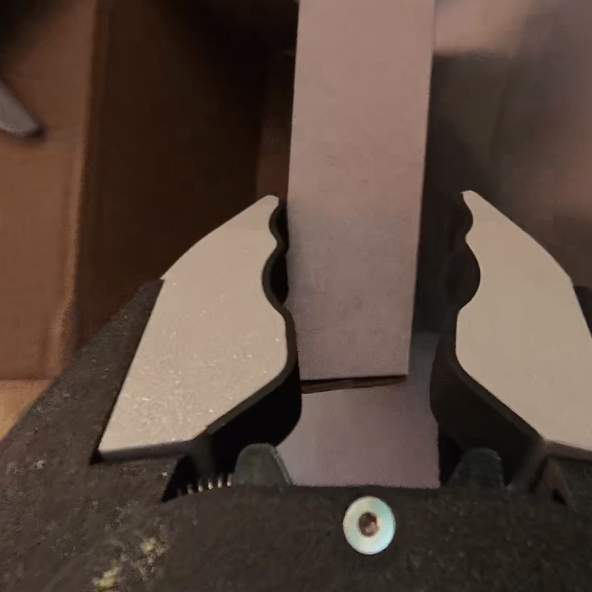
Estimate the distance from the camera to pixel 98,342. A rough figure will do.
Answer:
3 in
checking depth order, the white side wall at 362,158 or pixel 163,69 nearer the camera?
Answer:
The white side wall at 362,158
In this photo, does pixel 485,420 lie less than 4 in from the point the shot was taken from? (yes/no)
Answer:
Yes
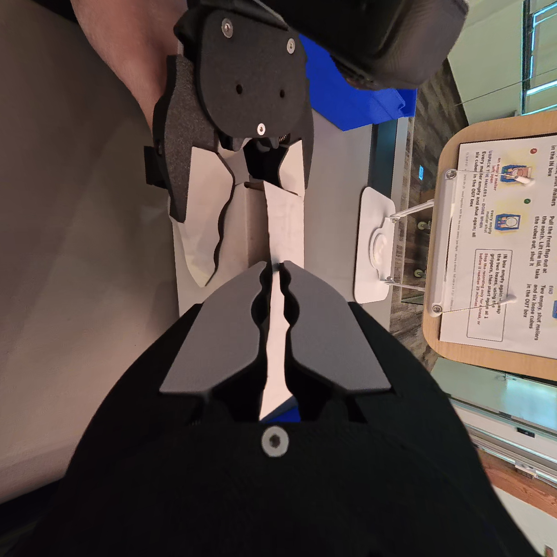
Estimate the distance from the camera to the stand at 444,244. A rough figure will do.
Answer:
13 in
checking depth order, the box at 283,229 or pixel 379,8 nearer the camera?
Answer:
Pixel 379,8
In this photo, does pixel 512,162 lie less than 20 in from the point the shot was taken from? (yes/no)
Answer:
Yes
